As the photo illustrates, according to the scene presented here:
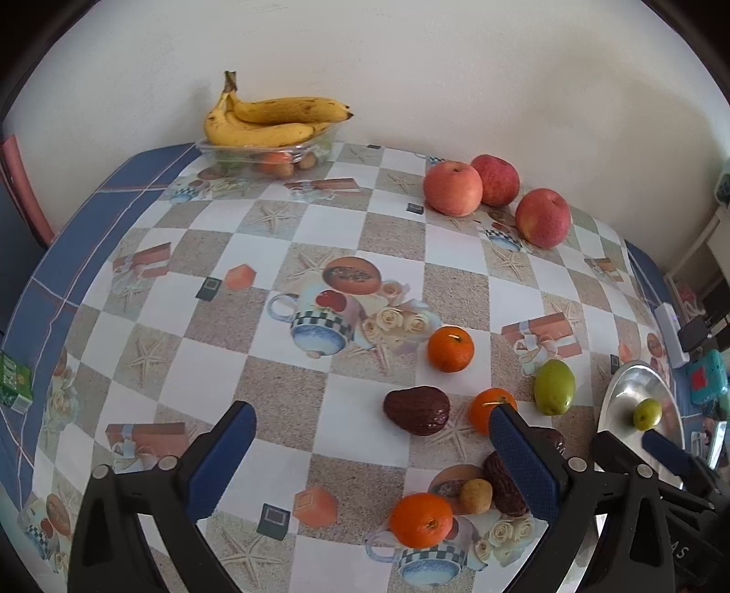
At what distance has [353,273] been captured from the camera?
24.6 centimetres

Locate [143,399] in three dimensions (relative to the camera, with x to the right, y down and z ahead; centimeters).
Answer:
(-18.3, 6.3, 16.5)

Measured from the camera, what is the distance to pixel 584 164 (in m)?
0.314

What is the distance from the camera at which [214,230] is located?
0.839 feet

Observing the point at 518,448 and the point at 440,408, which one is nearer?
the point at 518,448

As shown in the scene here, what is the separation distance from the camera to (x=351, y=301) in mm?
233

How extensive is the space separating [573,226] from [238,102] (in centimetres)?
54.0

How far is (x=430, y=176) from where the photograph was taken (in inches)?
11.13

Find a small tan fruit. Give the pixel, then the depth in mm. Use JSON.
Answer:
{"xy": [476, 496], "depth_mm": 146}

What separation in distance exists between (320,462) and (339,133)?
1.448ft

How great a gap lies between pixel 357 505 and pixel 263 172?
1.213 feet

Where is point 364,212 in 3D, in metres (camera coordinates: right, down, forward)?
(-0.006, -0.118, 0.288)

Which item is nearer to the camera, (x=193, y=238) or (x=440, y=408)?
(x=440, y=408)

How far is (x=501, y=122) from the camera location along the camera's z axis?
30.9 centimetres

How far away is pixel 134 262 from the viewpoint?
0.226 metres

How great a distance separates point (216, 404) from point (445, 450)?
168 mm

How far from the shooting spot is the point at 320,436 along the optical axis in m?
0.176

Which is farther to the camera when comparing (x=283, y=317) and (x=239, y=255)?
(x=239, y=255)
